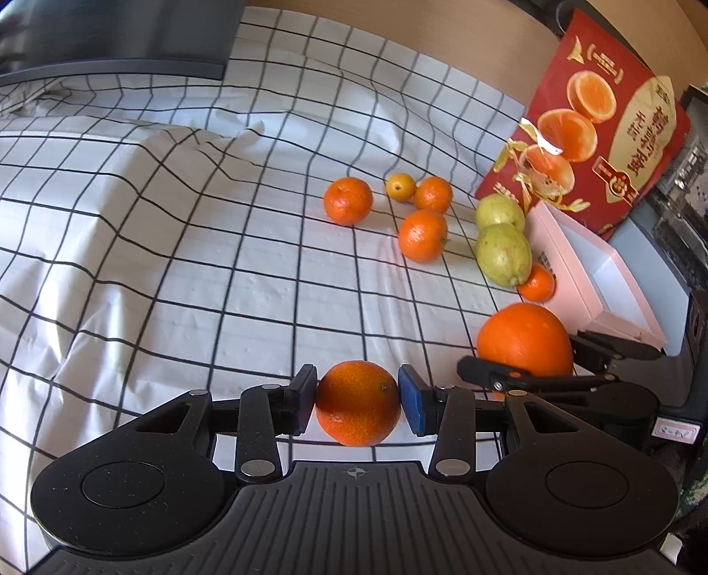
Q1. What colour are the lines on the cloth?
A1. The lines on the cloth are black.

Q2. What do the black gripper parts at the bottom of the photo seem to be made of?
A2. They seem to be made mostly of plastic.

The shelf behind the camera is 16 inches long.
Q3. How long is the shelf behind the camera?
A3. 16 inches

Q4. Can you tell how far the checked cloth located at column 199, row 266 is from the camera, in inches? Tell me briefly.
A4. Looks like 8.5 inches.

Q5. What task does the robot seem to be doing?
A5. Picking up fruit

